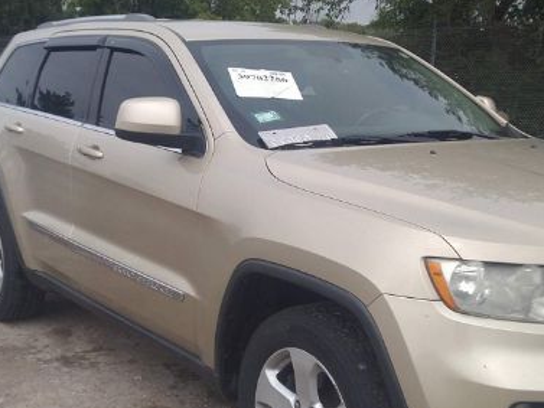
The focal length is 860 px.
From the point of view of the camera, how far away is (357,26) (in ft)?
51.5

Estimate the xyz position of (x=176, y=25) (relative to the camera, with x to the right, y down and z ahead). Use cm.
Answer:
(-46, -86, 413)

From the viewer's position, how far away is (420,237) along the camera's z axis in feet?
8.30

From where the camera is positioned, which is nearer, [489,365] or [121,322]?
[489,365]

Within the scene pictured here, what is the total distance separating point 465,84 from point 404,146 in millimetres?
11602

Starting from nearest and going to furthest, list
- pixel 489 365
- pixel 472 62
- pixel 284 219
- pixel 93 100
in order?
pixel 489 365 < pixel 284 219 < pixel 93 100 < pixel 472 62

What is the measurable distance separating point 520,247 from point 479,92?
40.3 ft

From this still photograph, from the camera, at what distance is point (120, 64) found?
4212mm

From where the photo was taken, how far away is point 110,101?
4198 millimetres

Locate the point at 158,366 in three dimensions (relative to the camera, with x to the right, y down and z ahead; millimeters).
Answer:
(-613, 876, 4628)

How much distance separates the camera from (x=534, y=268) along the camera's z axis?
2.46 metres

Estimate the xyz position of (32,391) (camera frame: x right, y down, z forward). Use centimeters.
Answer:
(-119, 93, 427)

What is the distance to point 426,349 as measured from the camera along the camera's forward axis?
7.96 feet

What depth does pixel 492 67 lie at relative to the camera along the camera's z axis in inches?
565

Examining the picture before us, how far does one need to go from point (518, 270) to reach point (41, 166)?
2.91 m

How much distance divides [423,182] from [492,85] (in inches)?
475

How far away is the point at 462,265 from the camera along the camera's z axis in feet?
8.07

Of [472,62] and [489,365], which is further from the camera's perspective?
[472,62]

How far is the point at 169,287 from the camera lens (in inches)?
138

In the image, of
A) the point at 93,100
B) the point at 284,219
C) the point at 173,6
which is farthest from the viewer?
the point at 173,6

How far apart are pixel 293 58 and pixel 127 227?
3.58ft

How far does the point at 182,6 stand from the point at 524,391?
24676mm

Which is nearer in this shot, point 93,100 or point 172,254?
point 172,254
